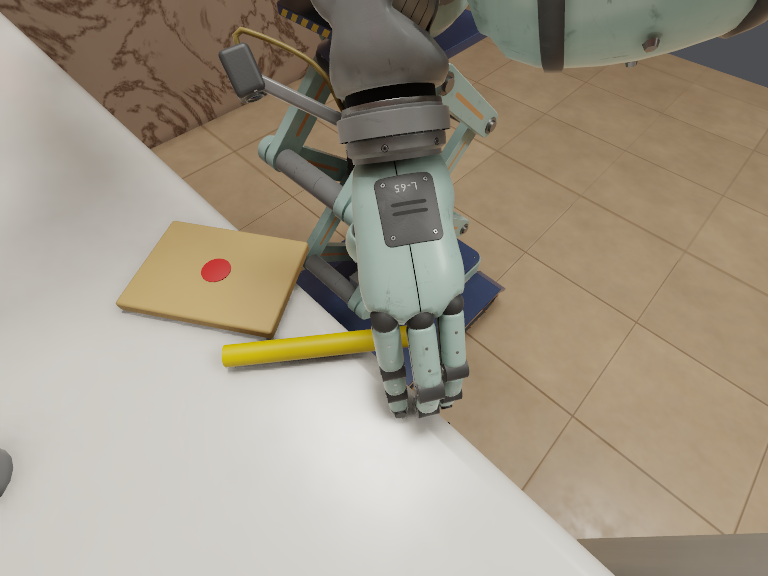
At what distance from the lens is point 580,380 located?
1.211 meters

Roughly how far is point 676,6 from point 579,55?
0.118 ft

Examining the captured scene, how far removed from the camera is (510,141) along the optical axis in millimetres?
1902

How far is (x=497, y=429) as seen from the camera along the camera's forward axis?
3.688 feet

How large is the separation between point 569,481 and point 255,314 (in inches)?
42.73

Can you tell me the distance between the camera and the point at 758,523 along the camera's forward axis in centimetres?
99.7

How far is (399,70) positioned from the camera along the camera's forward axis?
0.186 m

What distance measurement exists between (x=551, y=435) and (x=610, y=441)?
6.65 inches

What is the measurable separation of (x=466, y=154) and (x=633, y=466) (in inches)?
55.70

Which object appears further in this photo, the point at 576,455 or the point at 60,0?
the point at 60,0

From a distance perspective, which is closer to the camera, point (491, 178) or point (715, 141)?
point (491, 178)

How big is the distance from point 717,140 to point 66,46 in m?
2.910

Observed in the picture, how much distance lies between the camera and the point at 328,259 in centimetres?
106.3

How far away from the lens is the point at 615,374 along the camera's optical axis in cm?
122.3

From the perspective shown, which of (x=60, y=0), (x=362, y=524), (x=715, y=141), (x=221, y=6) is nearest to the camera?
(x=362, y=524)

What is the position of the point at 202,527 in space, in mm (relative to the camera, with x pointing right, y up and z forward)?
(-116, -152, 243)

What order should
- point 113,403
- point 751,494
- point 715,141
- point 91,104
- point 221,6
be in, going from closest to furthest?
point 113,403
point 91,104
point 751,494
point 221,6
point 715,141

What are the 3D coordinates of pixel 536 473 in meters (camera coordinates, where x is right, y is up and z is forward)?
(0.424, -0.516, 1.059)

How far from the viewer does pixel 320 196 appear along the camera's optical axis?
64.1cm

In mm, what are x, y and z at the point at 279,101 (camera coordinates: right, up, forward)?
(-572, 1020, 2084)

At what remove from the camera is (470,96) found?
2.107ft

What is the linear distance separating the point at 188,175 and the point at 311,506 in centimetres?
183.4
